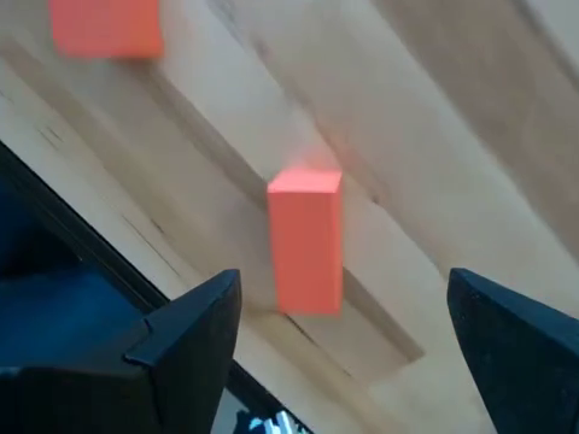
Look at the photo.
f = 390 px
The depth of pixel 5,123 is 21.2 cm.
Out of pixel 71,229 and the small red block at 304,241, closest to the camera is the small red block at 304,241.
Of the two, pixel 573,121 and pixel 35,92, the farther is pixel 35,92.
